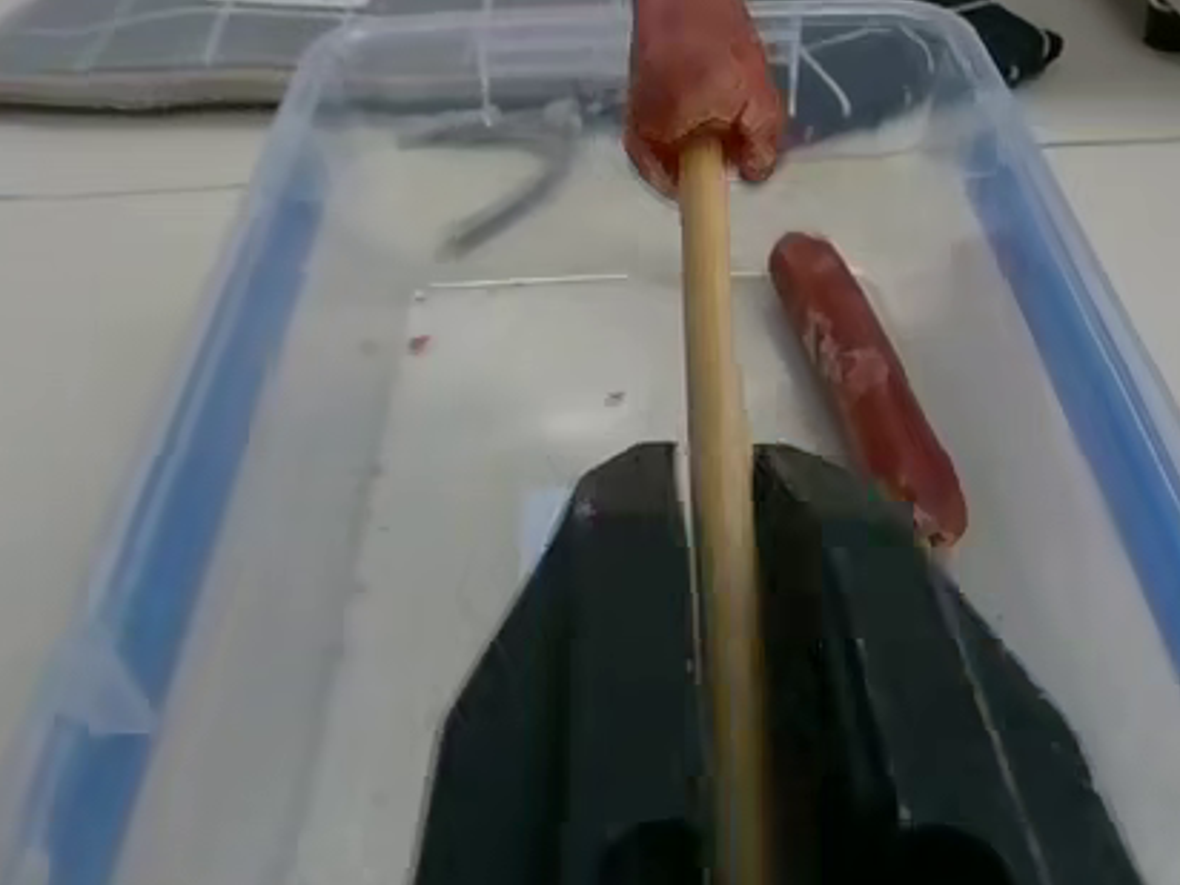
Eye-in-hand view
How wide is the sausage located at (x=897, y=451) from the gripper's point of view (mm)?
15 millimetres
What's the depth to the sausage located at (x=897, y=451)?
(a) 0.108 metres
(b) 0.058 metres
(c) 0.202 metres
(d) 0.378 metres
c
